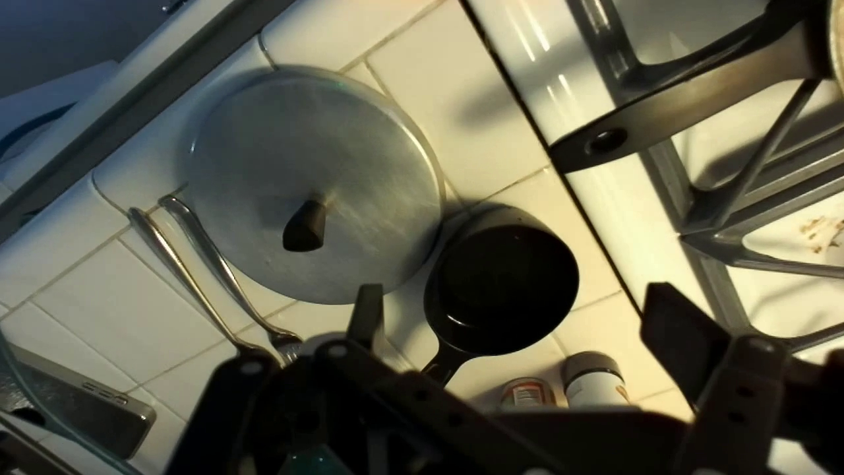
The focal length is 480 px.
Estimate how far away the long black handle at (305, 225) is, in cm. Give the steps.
Real span ≈ 2.0 cm
Opposite edges: (286, 224), (324, 227)
Apparent span = √((324 − 286)² + (227 − 224)²) = 38 px
Depth = focal length × real span ÷ apparent span = 480 × 2.0 ÷ 38 = 25.3 cm
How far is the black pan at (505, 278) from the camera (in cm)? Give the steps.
Real span ≈ 9.6 cm
Opposite edges: (426, 316), (569, 250)
Apparent span = √((569 − 426)² + (316 − 250)²) = 157 px
Depth = focal length × real span ÷ apparent span = 480 × 9.6 ÷ 157 = 29.4 cm
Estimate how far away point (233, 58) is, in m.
0.280
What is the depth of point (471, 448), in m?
0.076
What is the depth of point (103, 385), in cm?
42.8
